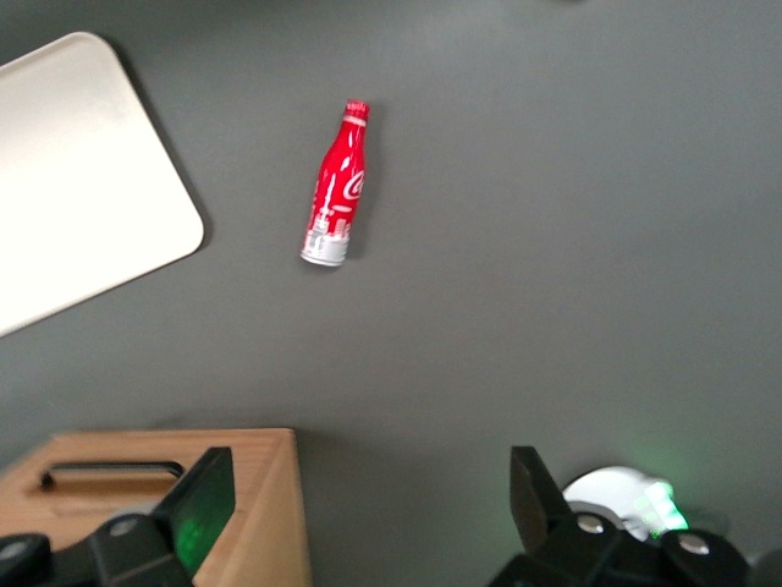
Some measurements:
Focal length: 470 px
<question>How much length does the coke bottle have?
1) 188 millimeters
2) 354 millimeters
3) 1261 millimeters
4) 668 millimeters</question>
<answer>1</answer>
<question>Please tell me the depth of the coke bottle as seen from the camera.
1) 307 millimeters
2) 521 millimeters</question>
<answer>2</answer>
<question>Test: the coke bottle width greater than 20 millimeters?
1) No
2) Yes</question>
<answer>2</answer>
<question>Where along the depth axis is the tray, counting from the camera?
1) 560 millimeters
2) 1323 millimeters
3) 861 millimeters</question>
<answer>1</answer>
